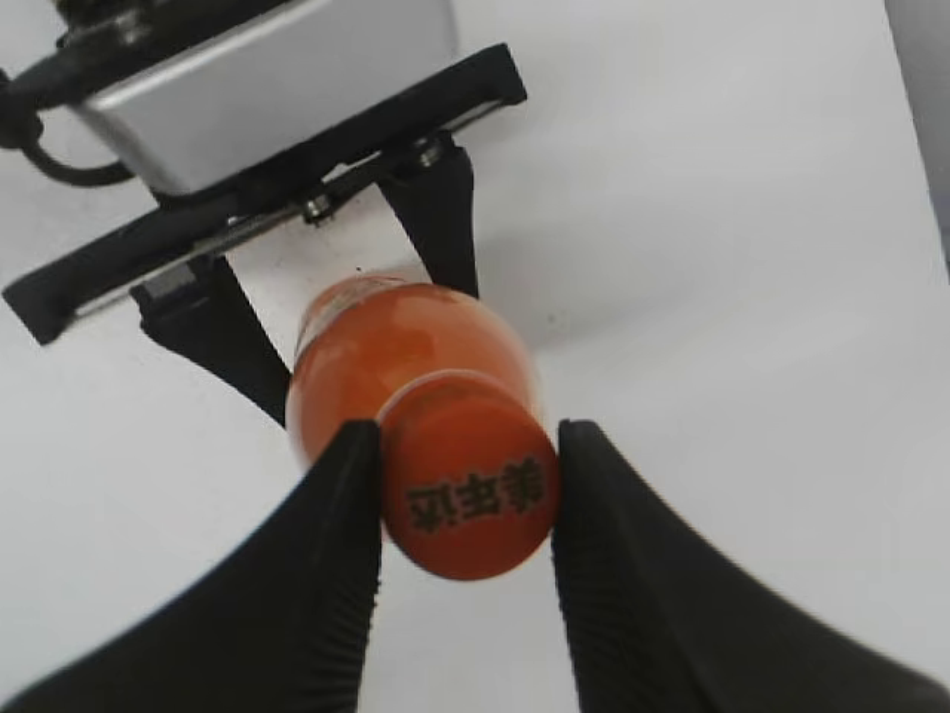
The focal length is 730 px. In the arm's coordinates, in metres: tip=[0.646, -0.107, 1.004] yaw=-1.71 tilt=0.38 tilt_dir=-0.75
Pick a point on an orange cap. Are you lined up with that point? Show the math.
Orange cap: pixel (468, 496)
Where the gripper would land: (471, 481)
Error right in the picture ~ -0.002 m
Error up in the picture ~ 0.000 m
Picture right, in the arm's axes = (cos(yaw), sin(yaw)) = (cos(-1.71), sin(-1.71)) = (-0.139, -0.990)
Picture up, in the arm's axes = (-sin(yaw), cos(yaw)) = (0.990, -0.139)
Move = error right * picture right + error up * picture up = -0.002 * (-0.139, -0.990) + 0.000 * (0.990, -0.139) = (0.000, 0.002) m
Goal = tip + move = (0.646, -0.107) + (0.000, 0.002) = (0.646, -0.105) m
Length of the move = sqrt(0.000**2 + 0.002**2) = 0.002 m
Lined up (within 0.02 m)? 0.002 < 0.02, so yes
